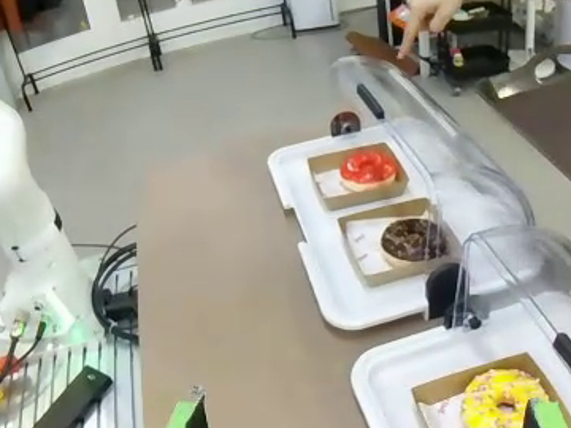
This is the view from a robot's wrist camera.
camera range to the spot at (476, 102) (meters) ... 2.958
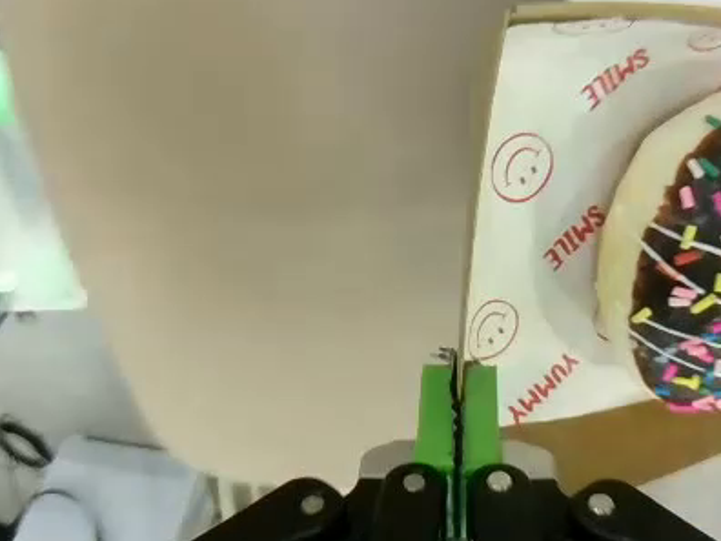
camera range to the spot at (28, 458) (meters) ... 2.083
